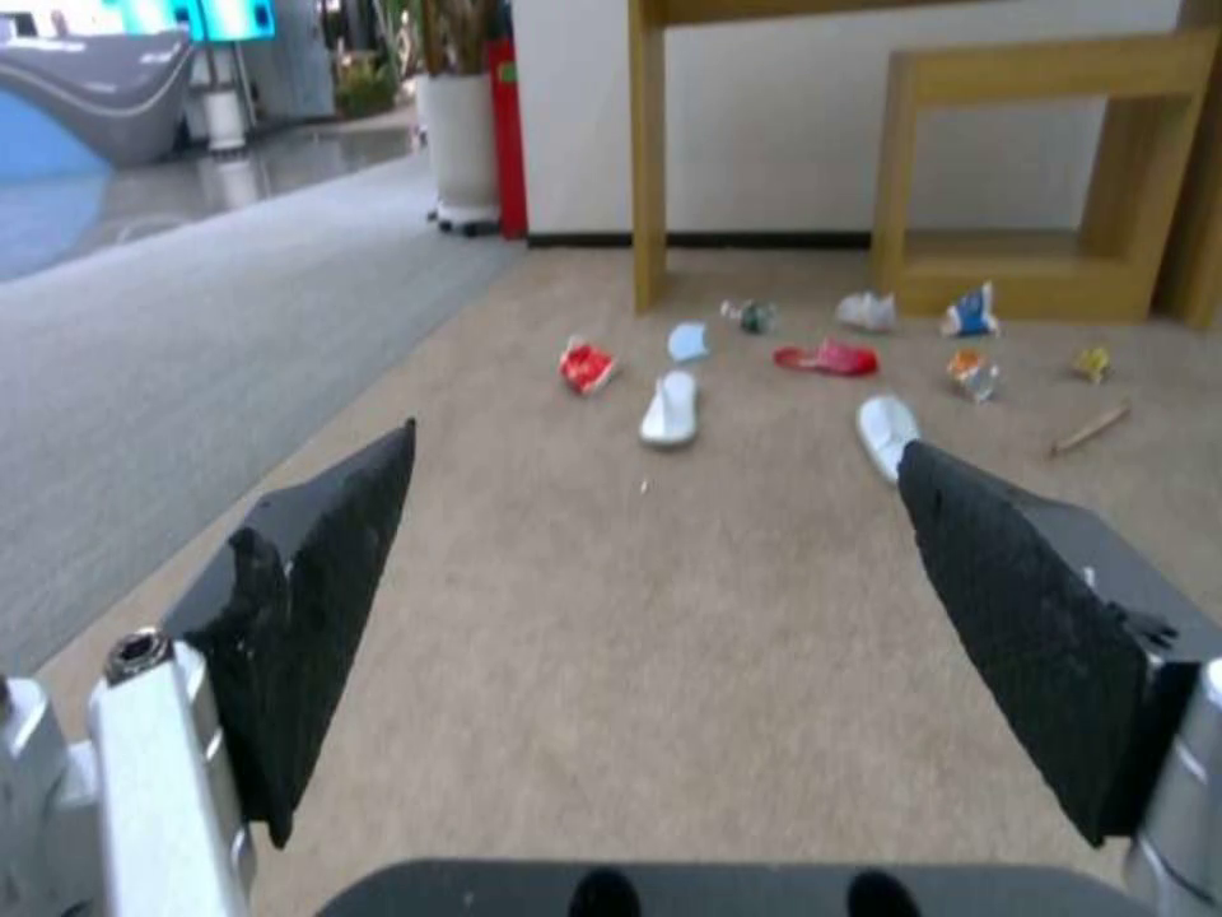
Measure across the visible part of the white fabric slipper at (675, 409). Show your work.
Real size ~ 9.0 cm
Endpoints: (649, 408), (696, 410)
Size in pixels = sqrt((696 - 649)**2 + (410 - 408)**2) = 47 px
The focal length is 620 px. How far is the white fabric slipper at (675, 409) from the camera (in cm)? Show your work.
Distance = focal length * real size / size in pixels = 620 * 9.0 / 47 = 118.7 cm
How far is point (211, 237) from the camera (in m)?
3.004
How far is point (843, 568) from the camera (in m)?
0.849
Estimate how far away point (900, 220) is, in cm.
152.3
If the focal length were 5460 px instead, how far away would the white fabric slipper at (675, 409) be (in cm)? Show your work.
Distance = focal length * real size / size in pixels = 5460 * 9.0 / 47 = 1045.5 cm
